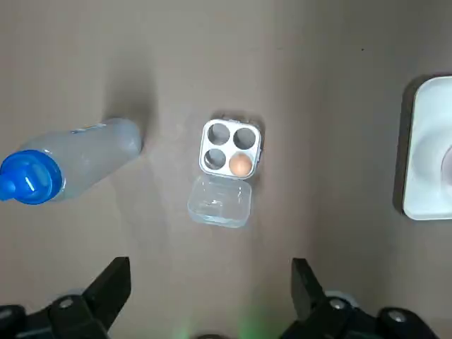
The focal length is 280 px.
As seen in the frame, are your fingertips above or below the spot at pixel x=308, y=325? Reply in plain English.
In the frame, the fingertips are above the spot at pixel x=308, y=325.
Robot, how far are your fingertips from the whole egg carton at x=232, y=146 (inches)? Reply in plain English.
The whole egg carton at x=232, y=146 lies roughly 14.0 in from the fingertips.
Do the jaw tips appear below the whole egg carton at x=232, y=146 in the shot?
Yes.
